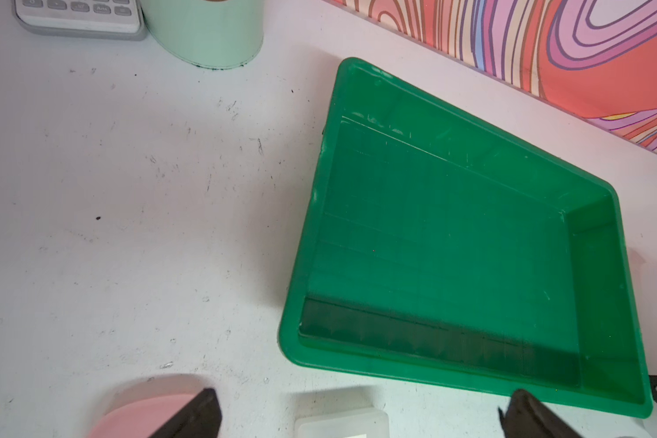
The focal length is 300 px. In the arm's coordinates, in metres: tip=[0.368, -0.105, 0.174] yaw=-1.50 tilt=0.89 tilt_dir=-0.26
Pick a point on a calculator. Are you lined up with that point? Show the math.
Calculator: at (58, 6)
Where the gripper would land if lowered vertically: (285, 376)
Offset right in the image ≈ -0.201 m
Offset up in the image ≈ 0.254 m
Image right, in the arm's axes = (cos(yaw), sin(yaw)) = (cos(-1.50), sin(-1.50)) = (0.071, -0.997)
Image up, in the arm's axes = (-sin(yaw), cos(yaw)) = (0.997, 0.071)
Move = offset right · image right + offset up · image up = -0.201 · (0.071, -0.997) + 0.254 · (0.997, 0.071) = (0.239, 0.218) m
New position = tip + move = (0.368, -0.105) + (0.239, 0.218) = (0.607, 0.113) m
Distance to move = √(0.239² + 0.218²) = 0.323 m
Lined up (within 0.02 m)? 0.323 ≥ 0.02, so no
